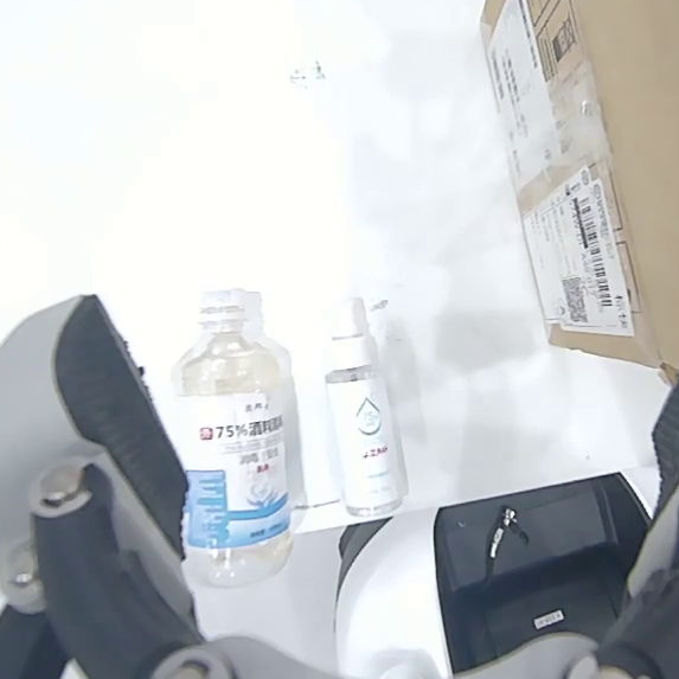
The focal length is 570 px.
The distance between the lens and the larger bottle at (229, 380) is 0.339m.
Lengthwise, the small spray bottle at (371, 467) comes in at around 0.145m.
The span of the small spray bottle at (371, 467) from edge to edge is 0.039m.
